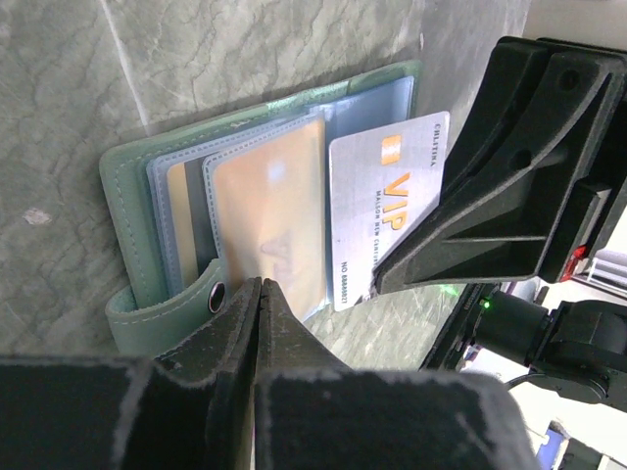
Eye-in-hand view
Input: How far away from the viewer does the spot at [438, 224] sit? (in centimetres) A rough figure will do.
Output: 19 centimeters
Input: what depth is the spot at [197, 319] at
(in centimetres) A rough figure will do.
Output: 13 centimeters
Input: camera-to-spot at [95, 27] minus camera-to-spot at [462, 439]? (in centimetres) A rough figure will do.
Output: 6 centimeters
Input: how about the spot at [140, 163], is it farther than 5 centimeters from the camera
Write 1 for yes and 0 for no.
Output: 1
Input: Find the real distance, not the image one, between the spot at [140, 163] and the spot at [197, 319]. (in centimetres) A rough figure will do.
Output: 5 centimeters
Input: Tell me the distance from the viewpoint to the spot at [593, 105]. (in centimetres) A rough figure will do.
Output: 17 centimeters
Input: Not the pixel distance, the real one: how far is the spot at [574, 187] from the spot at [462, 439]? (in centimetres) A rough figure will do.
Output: 19 centimeters
